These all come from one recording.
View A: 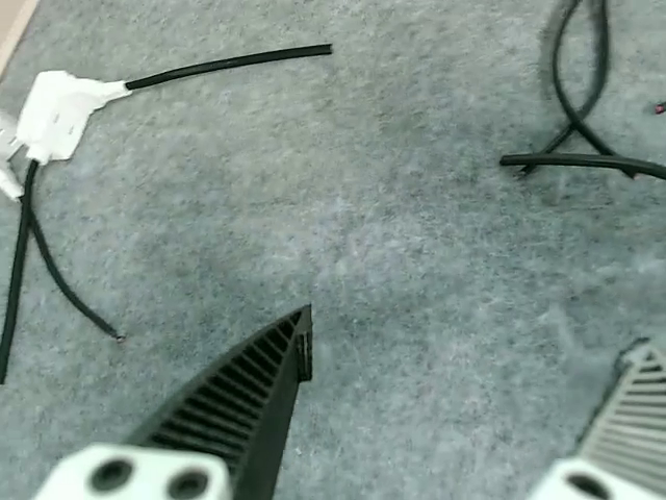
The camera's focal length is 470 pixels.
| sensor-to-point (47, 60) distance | 334mm |
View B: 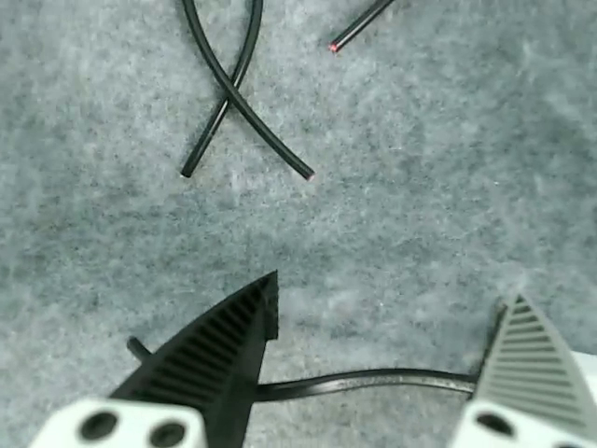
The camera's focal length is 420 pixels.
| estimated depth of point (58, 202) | 138mm |
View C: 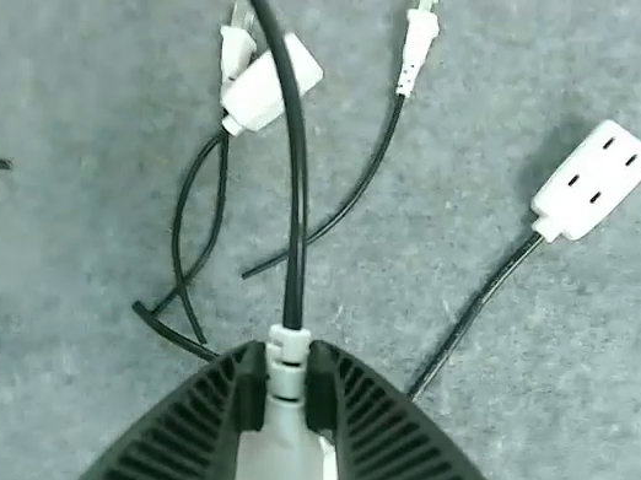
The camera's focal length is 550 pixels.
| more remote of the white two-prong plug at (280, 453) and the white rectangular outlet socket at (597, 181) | The white rectangular outlet socket |
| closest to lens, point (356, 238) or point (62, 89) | Point (356, 238) |
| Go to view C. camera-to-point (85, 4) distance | 335mm |
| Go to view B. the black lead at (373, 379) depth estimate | 126mm |
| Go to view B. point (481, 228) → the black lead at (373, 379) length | 56mm |
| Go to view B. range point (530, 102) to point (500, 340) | 71mm |
